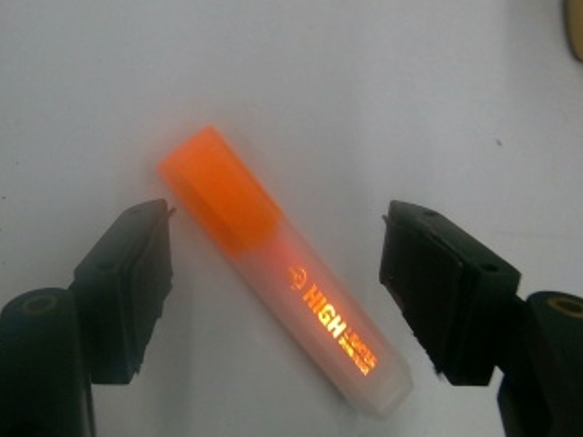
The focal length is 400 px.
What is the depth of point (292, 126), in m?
0.150
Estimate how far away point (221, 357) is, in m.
0.139
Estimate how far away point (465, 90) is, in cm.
17.2
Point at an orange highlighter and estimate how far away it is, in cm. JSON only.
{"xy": [212, 182], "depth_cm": 12.7}
